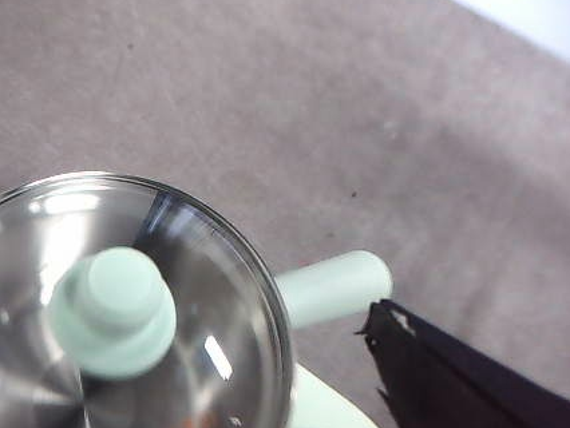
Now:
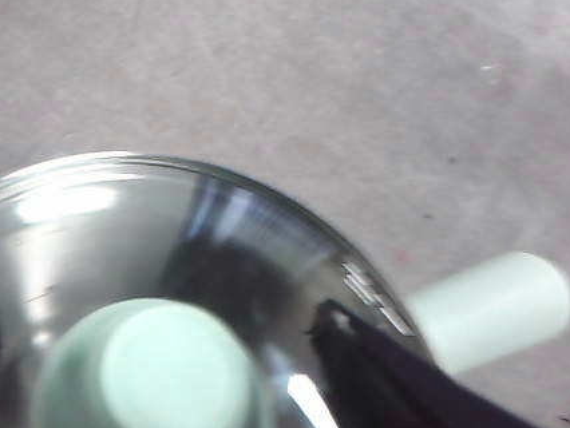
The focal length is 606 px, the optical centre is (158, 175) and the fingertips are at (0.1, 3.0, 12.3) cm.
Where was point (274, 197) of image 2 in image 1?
[203, 207]
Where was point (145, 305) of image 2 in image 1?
[112, 248]
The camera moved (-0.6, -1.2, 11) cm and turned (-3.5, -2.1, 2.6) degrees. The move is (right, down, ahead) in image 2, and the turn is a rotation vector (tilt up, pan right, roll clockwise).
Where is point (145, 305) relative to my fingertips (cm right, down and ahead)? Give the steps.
In image 1: (112, 248)
Lens distortion: small
With the camera's turn undone = (112, 248) rotated by (3.5, 2.1, -2.6) degrees = (137, 212)
Parallax in y = 212 − 305 = -93 px
Pixels from centre = 212 − 175 = 37 px
Depth = (focal length × move down − pixels from centre × move ahead) ÷ parallax = (606 × (-1.2) − 37 × 11) ÷ (-93) = (-727.2 − 407) ÷ (-93) = -1134.2 ÷ (-93) = 12.2 cm
Right of the camera = (x − centre x) × depth ÷ focal length = (145 − 158) × 12.2 ÷ 606 = -0.3 cm
Down from the camera = (y − centre y) × depth ÷ focal length = (305 − 175) × 12.2 ÷ 606 = 2.6 cm
Offset = (right, down, depth) − fingertips = (-0.3, 2.6, 12.2) − (0.1, 3.0, 12.3) = (-0.4, -0.4, -0.1) cm
Would closing now pinch that exact spot? yes
